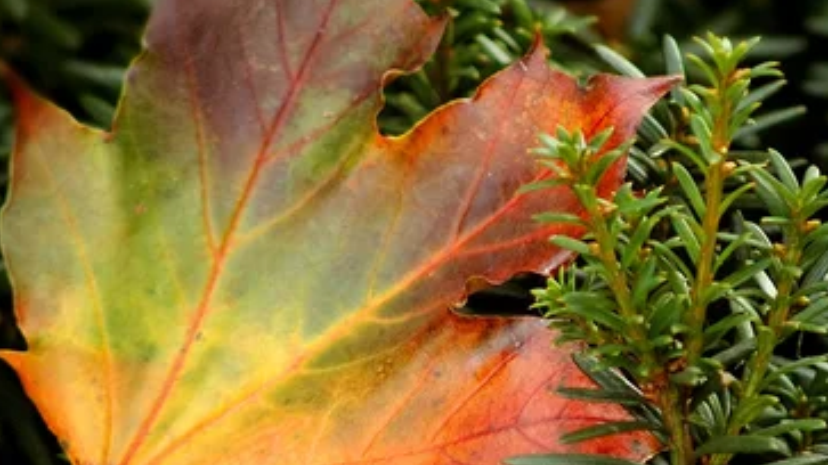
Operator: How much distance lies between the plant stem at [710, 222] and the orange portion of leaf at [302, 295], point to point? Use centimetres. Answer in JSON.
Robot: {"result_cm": 7.7}
